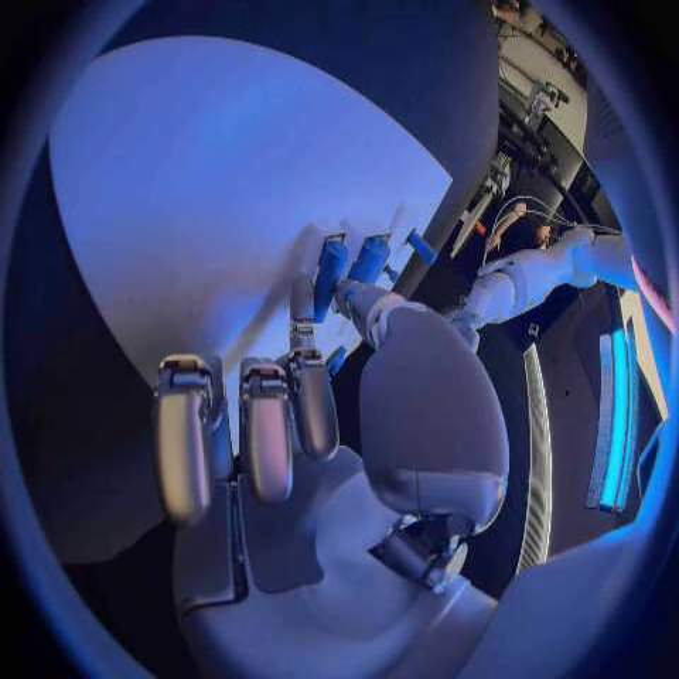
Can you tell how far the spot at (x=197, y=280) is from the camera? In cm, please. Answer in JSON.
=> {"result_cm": 7.4}
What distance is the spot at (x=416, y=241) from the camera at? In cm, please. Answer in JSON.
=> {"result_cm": 22.1}
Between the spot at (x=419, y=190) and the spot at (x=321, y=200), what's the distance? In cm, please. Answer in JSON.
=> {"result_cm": 14.7}
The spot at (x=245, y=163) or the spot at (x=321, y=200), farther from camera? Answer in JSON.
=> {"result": "spot at (x=321, y=200)"}
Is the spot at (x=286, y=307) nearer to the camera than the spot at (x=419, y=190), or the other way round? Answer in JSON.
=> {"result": "spot at (x=286, y=307)"}
